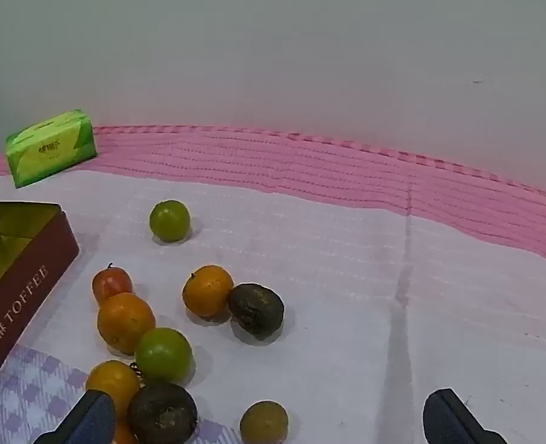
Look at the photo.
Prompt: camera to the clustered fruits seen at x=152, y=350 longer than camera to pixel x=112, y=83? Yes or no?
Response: No.

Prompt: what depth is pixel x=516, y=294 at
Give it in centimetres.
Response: 26.5 centimetres.

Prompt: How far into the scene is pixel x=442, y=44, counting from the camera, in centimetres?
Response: 37.5 centimetres.

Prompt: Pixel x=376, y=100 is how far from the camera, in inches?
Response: 17.5 inches.

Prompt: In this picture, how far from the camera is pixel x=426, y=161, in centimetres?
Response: 44.9 centimetres.

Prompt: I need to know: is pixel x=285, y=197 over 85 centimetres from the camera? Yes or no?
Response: No.

